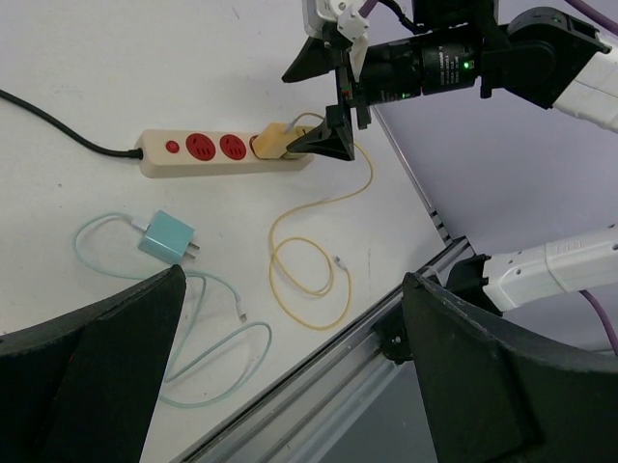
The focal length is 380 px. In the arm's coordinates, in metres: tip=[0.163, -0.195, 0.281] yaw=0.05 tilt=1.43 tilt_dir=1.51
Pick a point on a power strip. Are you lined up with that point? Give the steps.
Power strip: at (175, 153)
Spot straight below the gripper: (117, 369)
Error right in the picture ≈ -0.002 m
Error up in the picture ≈ 0.225 m
Picture right, in the arm's axes = (cos(yaw), sin(yaw)) = (cos(0.05), sin(0.05)) = (0.999, 0.050)
Picture up, in the arm's axes = (-sin(yaw), cos(yaw)) = (-0.050, 0.999)
Move = error right × picture right + error up × picture up = -0.002 × (0.999, 0.050) + 0.225 × (-0.050, 0.999) = (-0.013, 0.225) m
Target = tip + move = (0.163, -0.195) + (-0.013, 0.225) = (0.150, 0.030) m
Length of the move = √((-0.013)² + 0.225²) = 0.225 m
Lined up (within 0.02 m)? 0.225 ≥ 0.02, so no
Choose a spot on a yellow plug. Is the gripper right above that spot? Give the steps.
Yellow plug: at (271, 144)
Spot straight below the gripper: (117, 369)
Error right in the picture ≈ 0.097 m
Error up in the picture ≈ 0.266 m
Picture right, in the arm's axes = (cos(yaw), sin(yaw)) = (cos(0.05), sin(0.05)) = (0.999, 0.050)
Picture up, in the arm's axes = (-sin(yaw), cos(yaw)) = (-0.050, 0.999)
Move = error right × picture right + error up × picture up = 0.097 × (0.999, 0.050) + 0.266 × (-0.050, 0.999) = (0.084, 0.271) m
Target = tip + move = (0.163, -0.195) + (0.084, 0.271) = (0.247, 0.076) m
Length of the move = √(0.084² + 0.271²) = 0.284 m
Lined up (within 0.02 m)? 0.284 ≥ 0.02, so no
